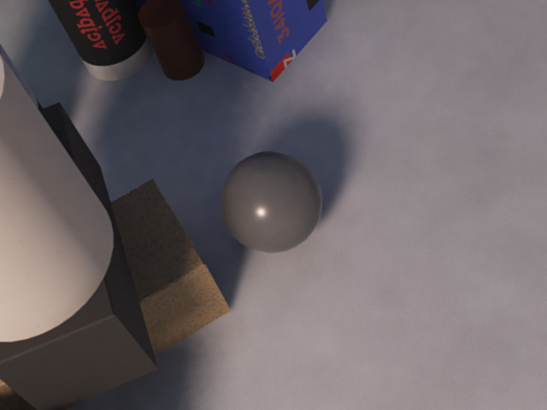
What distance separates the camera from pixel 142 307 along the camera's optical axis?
0.441 meters

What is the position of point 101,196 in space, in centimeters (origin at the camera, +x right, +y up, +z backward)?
(-8.9, 0.4, -45.2)

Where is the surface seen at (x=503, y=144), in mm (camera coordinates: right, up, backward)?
(134, 35, -507)

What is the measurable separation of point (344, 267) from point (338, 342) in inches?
1.78

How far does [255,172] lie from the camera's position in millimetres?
462

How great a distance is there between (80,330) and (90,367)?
3.2 cm

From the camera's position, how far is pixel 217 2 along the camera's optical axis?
0.536 metres

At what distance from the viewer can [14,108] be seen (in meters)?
0.308

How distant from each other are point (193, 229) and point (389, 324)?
13.3 cm

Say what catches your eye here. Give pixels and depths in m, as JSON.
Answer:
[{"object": "cylinder", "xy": [172, 38], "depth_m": 0.559}]

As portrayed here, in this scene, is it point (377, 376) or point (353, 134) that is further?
point (353, 134)

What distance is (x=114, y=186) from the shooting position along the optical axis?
55.2 cm

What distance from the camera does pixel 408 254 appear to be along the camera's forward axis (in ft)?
1.576

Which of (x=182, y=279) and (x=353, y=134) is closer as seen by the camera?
(x=182, y=279)

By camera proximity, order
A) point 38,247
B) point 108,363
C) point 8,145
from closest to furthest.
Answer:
point 8,145, point 38,247, point 108,363

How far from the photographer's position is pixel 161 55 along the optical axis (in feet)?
1.877

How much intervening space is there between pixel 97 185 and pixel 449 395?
0.685 feet

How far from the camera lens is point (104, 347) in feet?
1.257
